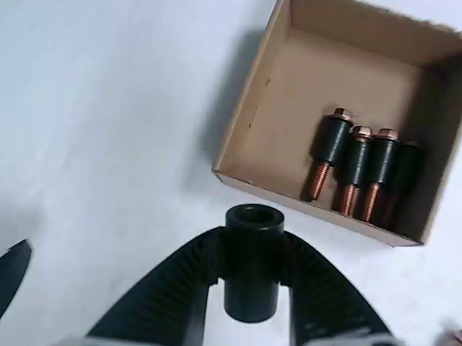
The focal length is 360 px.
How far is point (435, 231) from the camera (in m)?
0.284
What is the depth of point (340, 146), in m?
0.279
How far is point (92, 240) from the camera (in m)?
0.296
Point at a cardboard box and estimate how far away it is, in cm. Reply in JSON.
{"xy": [322, 68], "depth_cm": 30.5}
